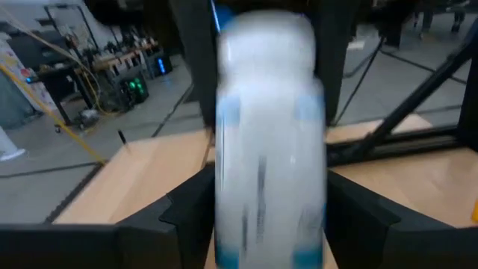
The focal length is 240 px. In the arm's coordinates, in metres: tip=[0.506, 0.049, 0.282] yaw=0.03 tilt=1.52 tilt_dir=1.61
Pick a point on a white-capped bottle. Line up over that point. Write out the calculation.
White-capped bottle: pixel (269, 128)
Spot straight below the gripper: (263, 179)
Offset right in the image ~ 0.006 m
Offset up in the image ~ -0.028 m, after correcting for the viewing angle (in raw pixels, the point is above the landing spot)
Image right, in the arm's axes = (cos(yaw), sin(yaw)) = (cos(0.03), sin(0.03)) = (1.000, 0.030)
Image up, in the arm's axes = (-sin(yaw), cos(yaw)) = (-0.030, 1.000)
Move = offset right * image right + offset up * image up = 0.006 * (1.000, 0.030) + (-0.028) * (-0.030, 1.000) = (0.007, -0.028) m
Target = tip + move = (0.506, 0.049) + (0.007, -0.028) = (0.513, 0.021) m
Distance to move = sqrt(0.007**2 + (-0.028)**2) = 0.029 m
Lined up before the move (within 0.02 m)? 0.029 >= 0.02, so no
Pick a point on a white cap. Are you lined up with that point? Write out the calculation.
White cap: pixel (266, 37)
Spot straight below the gripper: (263, 179)
Offset right in the image ~ 0.011 m
Offset up in the image ~ -0.008 m, after correcting for the viewing angle (in raw pixels, the point is above the landing spot)
Image right, in the arm's axes = (cos(yaw), sin(yaw)) = (cos(0.03), sin(0.03)) = (1.000, 0.030)
Image up, in the arm's axes = (-sin(yaw), cos(yaw)) = (-0.030, 1.000)
Move = offset right * image right + offset up * image up = 0.011 * (1.000, 0.030) + (-0.008) * (-0.030, 1.000) = (0.011, -0.008) m
Target = tip + move = (0.506, 0.049) + (0.011, -0.008) = (0.517, 0.041) m
Distance to move = sqrt(0.011**2 + (-0.008)**2) = 0.014 m
Lined up (within 0.02 m)? 0.014 < 0.02, so yes
